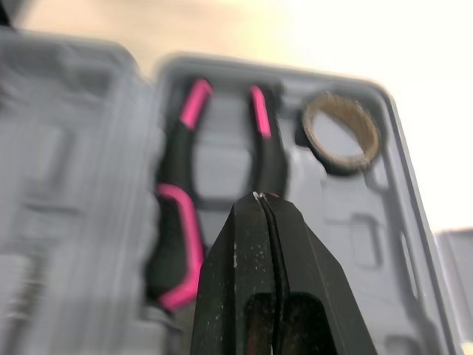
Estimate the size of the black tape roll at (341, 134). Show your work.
Real size ≈ 4.2 cm
Opposite edges: (317, 97), (365, 169)
Apparent size = sqrt((365 - 317)^2 + (169 - 97)^2) = 87 px
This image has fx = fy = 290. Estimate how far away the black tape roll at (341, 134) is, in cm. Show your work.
Depth = focal length * real size / apparent size = 290 * 4.2 / 87 = 14.0 cm
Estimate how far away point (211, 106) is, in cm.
14.7
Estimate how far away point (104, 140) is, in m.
0.112
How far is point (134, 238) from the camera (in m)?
0.101
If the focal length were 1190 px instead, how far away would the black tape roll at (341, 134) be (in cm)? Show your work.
Depth = focal length * real size / apparent size = 1190 * 4.2 / 87 = 57.4 cm
